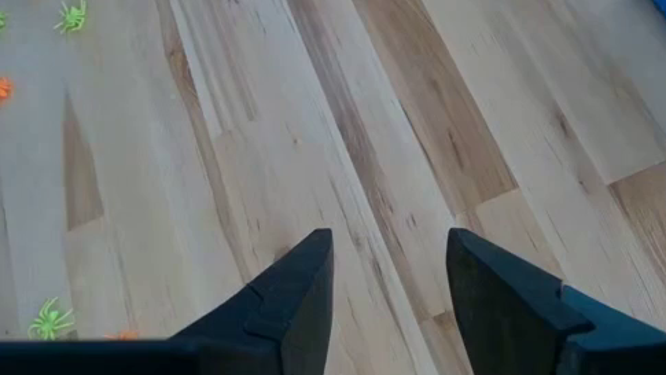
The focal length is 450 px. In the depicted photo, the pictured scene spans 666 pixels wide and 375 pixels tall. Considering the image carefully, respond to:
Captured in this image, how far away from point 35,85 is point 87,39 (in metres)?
0.058

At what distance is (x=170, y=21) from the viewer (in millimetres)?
355

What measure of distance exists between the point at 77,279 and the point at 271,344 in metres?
0.324

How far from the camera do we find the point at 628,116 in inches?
10.06

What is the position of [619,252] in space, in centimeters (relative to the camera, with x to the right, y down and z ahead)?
(16.1, 3.6, 24.3)

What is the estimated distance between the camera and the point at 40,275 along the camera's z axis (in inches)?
13.22

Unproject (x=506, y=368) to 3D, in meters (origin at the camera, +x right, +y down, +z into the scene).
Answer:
(0.029, 0.031, 0.075)

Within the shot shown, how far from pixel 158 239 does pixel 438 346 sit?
0.655 ft

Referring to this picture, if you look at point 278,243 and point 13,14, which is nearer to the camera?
point 278,243

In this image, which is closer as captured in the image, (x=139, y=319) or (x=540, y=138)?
(x=540, y=138)

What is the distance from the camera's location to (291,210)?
0.975 ft

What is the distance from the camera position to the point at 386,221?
28.0cm

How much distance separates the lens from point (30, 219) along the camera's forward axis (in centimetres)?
34.9

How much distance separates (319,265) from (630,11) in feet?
0.960

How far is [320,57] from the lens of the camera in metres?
0.315

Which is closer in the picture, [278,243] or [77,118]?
[278,243]

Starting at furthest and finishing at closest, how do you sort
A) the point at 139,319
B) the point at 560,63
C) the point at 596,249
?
the point at 139,319 > the point at 560,63 > the point at 596,249

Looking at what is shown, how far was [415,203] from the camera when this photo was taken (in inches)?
10.92

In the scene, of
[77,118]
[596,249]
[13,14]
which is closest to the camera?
[596,249]

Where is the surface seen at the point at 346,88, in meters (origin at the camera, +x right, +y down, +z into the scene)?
(0.010, -0.068, 0.305)

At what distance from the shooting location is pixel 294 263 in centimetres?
8.5

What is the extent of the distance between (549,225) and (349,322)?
0.431ft
